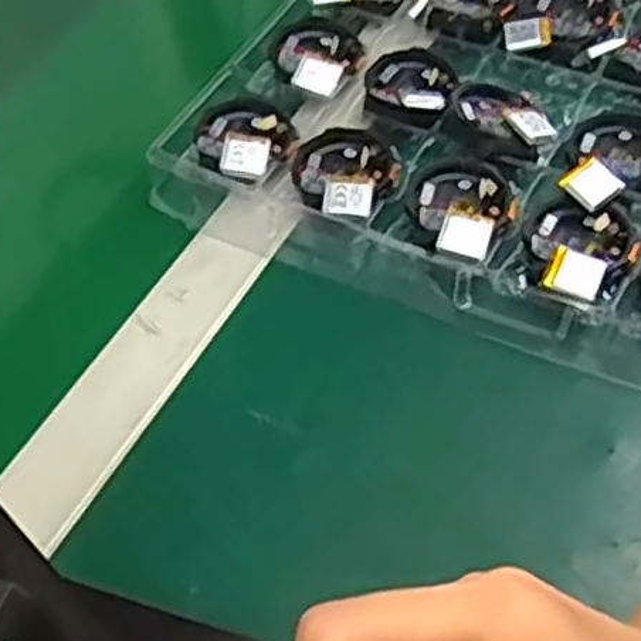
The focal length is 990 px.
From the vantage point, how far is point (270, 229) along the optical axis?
46.6 centimetres

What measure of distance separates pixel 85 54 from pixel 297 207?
71.9 cm

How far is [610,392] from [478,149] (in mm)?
141

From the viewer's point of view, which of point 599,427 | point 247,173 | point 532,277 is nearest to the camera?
point 599,427

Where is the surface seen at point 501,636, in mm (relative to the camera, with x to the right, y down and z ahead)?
(42, 73, 227)

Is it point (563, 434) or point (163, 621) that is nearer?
point (163, 621)

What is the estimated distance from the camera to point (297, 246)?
46.0 centimetres

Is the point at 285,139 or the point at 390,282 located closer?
the point at 390,282

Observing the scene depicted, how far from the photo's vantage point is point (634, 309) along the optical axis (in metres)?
0.403

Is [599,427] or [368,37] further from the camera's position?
[368,37]

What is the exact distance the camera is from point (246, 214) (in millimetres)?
473

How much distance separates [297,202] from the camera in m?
0.467

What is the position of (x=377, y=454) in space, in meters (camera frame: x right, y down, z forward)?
(0.023, 0.053, 0.390)

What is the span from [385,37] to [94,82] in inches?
25.68

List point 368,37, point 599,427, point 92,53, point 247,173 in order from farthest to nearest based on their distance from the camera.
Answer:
point 92,53 > point 368,37 > point 247,173 > point 599,427

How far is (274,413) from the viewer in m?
0.411

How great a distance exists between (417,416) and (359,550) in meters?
0.059

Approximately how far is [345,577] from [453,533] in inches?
1.70

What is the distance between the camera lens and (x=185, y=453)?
40.7cm

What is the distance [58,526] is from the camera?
1.271ft

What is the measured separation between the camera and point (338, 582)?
365 mm

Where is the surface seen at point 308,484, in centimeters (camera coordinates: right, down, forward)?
(-0.4, 6.4, 38.9)

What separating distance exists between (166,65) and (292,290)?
72.4cm
